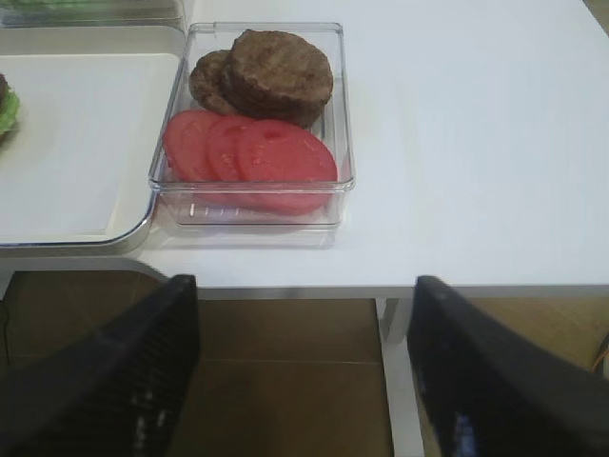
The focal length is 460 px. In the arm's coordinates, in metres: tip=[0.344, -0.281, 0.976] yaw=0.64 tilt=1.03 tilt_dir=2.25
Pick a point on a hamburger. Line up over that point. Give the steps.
Hamburger: at (9, 100)
Where the gripper would land: (322, 443)
Error right in the image ≈ -0.247 m
Error up in the image ≈ 0.250 m
Image right, in the arm's axes = (cos(yaw), sin(yaw)) = (cos(0.64), sin(0.64)) = (0.802, 0.597)
Image up, in the arm's axes = (-sin(yaw), cos(yaw)) = (-0.597, 0.802)
Move = error right · image right + error up · image up = -0.247 · (0.802, 0.597) + 0.250 · (-0.597, 0.802) = (-0.347, 0.053) m
Target = tip + move = (0.344, -0.281) + (-0.347, 0.053) = (-0.003, -0.228) m
Length of the move = √((-0.347)² + 0.053²) = 0.351 m
Already lined up (within 0.02 m)? 0.351 ≥ 0.02, so no
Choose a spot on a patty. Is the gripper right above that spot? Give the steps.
Patty: at (204, 81)
Where the gripper would land: (322, 443)
Error right in the image ≈ -0.089 m
Error up in the image ≈ 0.258 m
Image right, in the arm's axes = (cos(yaw), sin(yaw)) = (cos(0.64), sin(0.64)) = (0.802, 0.597)
Image up, in the arm's axes = (-sin(yaw), cos(yaw)) = (-0.597, 0.802)
Move = error right · image right + error up · image up = -0.089 · (0.802, 0.597) + 0.258 · (-0.597, 0.802) = (-0.225, 0.154) m
Target = tip + move = (0.344, -0.281) + (-0.225, 0.154) = (0.119, -0.127) m
Length of the move = √((-0.225)² + 0.154²) = 0.273 m
Lined up (within 0.02 m)? 0.273 ≥ 0.02, so no
